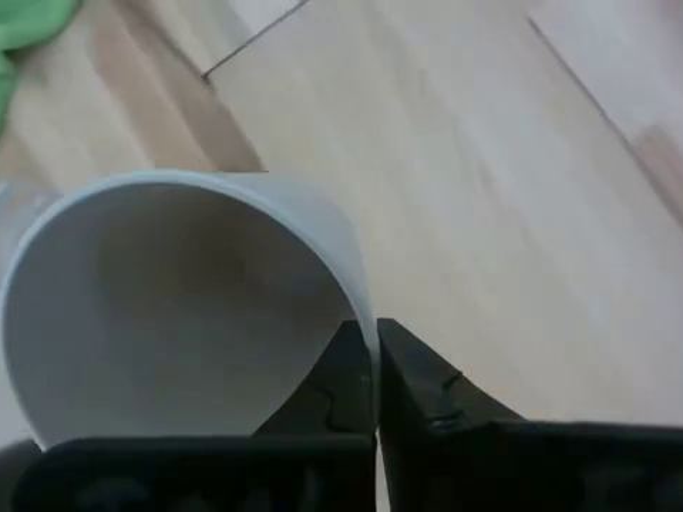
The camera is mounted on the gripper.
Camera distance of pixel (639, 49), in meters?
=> 0.333 meters
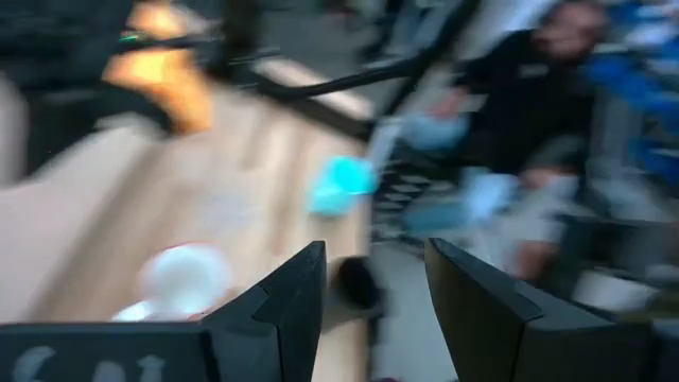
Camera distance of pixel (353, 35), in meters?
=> 3.277 meters
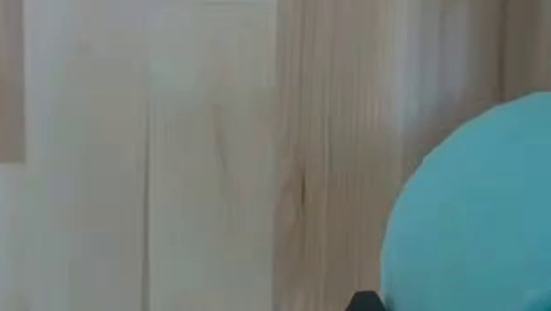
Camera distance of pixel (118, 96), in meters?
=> 0.209 meters
